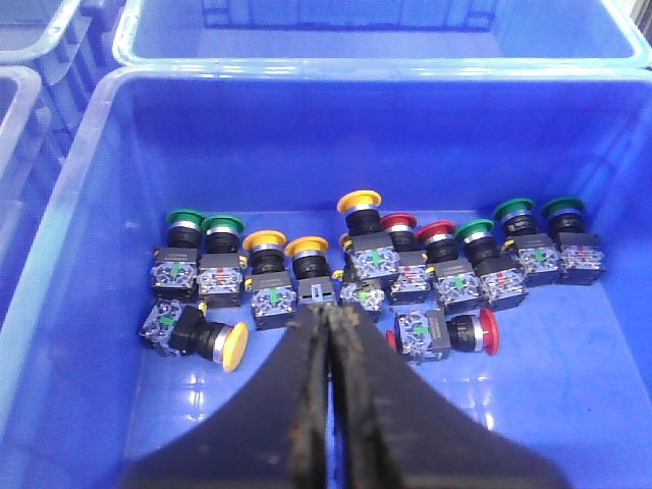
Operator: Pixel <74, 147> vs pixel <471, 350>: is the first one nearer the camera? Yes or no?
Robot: yes
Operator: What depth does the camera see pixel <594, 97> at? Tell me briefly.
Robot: Looks like 39.1 centimetres.
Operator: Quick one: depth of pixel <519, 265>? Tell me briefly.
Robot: About 43.6 centimetres from the camera.
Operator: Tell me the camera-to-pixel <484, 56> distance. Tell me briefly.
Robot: 65.2 centimetres, roughly.
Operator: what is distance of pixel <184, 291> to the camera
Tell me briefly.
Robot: 40.3 centimetres, roughly.
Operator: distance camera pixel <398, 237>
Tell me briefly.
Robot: 44.0 centimetres.
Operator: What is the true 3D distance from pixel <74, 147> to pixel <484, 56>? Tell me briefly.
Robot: roughly 52.4 centimetres
